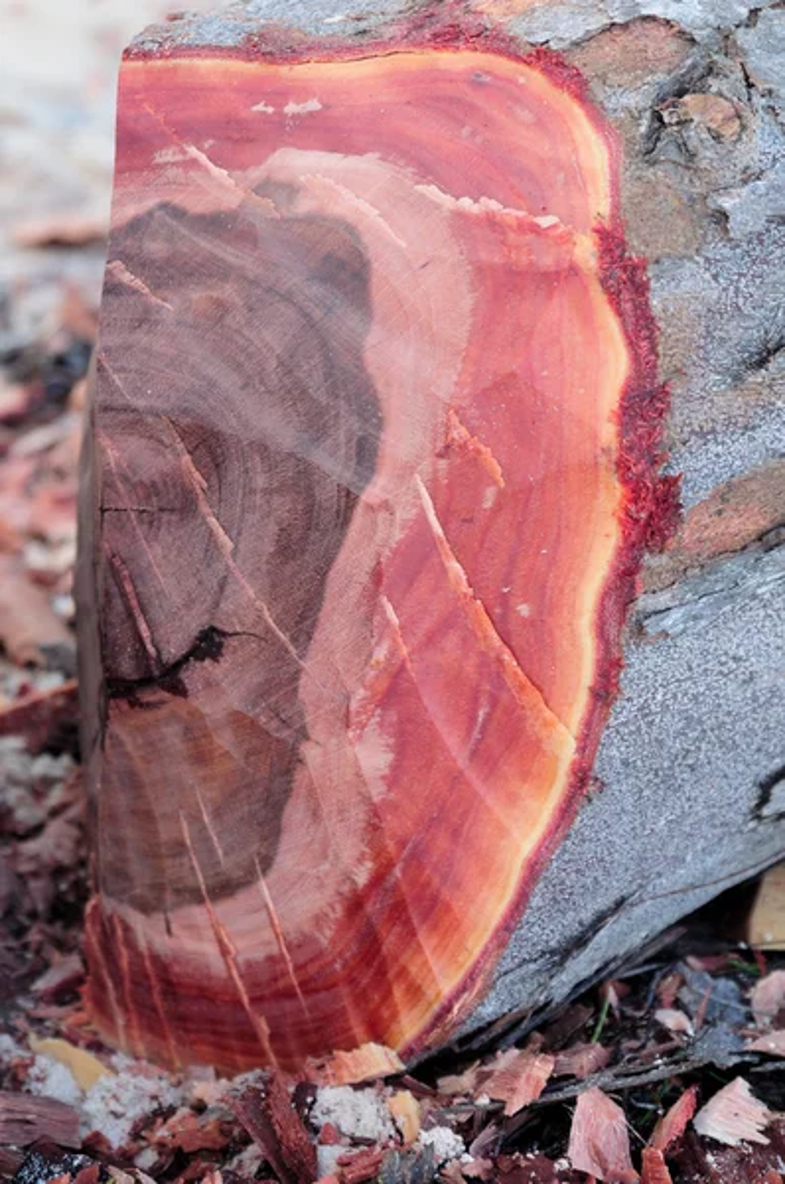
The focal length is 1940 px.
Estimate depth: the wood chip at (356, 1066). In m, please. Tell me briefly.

From the viewpoint of this photo, the wood chip at (356, 1066) is 0.746 m away.

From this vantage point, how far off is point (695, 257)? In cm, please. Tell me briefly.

From where the picture was taken, point (695, 257) is about 66.3 cm away.

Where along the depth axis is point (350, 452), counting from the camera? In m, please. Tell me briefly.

The z-distance from the camera to point (350, 452) is 0.697 m.

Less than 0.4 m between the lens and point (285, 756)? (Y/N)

N.

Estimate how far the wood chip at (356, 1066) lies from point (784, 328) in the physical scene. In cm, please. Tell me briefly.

As the crow flies, point (784, 328) to the wood chip at (356, 1066) is 32.0 cm.

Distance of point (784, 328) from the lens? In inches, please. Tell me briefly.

The distance from the camera to point (784, 328) is 26.6 in.

